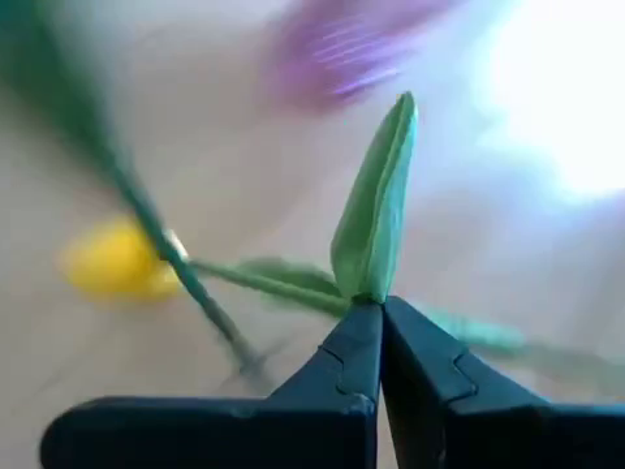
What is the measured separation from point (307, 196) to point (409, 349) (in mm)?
161

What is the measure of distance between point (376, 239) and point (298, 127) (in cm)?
12.6

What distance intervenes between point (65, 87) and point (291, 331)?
0.152 meters

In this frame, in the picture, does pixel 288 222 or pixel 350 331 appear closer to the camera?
pixel 350 331

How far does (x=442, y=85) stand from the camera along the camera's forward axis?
0.283 metres

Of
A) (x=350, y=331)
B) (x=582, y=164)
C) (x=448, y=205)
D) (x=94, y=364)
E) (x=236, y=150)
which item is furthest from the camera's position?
(x=582, y=164)

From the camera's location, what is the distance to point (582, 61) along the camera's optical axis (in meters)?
0.354

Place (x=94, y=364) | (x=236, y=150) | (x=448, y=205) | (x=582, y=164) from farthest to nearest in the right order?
(x=582, y=164) → (x=448, y=205) → (x=236, y=150) → (x=94, y=364)

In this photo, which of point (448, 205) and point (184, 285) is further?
point (448, 205)

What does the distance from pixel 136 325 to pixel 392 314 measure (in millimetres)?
134

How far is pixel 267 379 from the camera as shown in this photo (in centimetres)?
19.9

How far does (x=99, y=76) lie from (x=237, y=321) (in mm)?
132

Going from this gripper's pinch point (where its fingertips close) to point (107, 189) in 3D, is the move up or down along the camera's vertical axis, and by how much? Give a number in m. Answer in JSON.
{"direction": "up", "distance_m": 0.041}

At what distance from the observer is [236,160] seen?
0.711 ft

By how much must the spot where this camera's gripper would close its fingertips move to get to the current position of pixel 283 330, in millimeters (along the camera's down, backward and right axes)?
(26, -98, -28)

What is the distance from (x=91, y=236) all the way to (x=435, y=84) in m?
0.227

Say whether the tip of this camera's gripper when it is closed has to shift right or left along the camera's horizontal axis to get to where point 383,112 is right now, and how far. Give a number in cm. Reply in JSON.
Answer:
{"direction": "right", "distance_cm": 3.0}

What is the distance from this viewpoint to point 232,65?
0.746 ft

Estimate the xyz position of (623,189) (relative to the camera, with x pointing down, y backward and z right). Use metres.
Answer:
(-0.037, -0.338, 0.257)

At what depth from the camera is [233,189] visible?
213mm

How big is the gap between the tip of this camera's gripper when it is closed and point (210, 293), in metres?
0.108

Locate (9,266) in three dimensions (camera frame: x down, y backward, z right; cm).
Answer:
(1.3, -17.1, -12.1)

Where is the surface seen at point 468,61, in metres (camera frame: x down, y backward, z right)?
(-0.124, -0.299, 0.112)

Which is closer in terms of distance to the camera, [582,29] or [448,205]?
[448,205]

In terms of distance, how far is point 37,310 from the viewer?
6.73 inches

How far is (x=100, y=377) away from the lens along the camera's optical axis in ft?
0.572

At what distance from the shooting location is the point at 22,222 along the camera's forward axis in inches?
6.93
